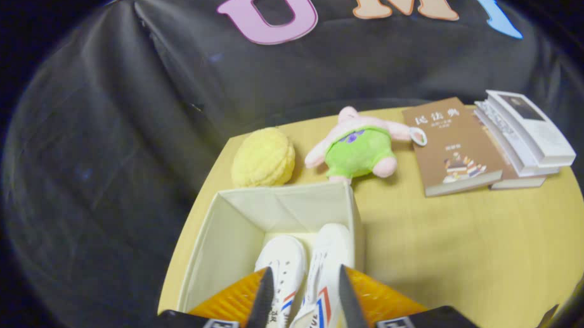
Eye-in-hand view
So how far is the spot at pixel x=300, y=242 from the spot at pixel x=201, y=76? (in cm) 80.6 centimetres
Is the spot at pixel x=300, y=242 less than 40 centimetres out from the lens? yep
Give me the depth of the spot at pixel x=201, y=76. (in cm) 73.4 centimetres
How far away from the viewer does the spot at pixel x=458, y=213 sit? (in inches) 10.9 inches
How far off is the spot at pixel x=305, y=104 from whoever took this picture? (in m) 0.773 metres
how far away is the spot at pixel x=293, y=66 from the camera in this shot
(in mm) 658 millimetres
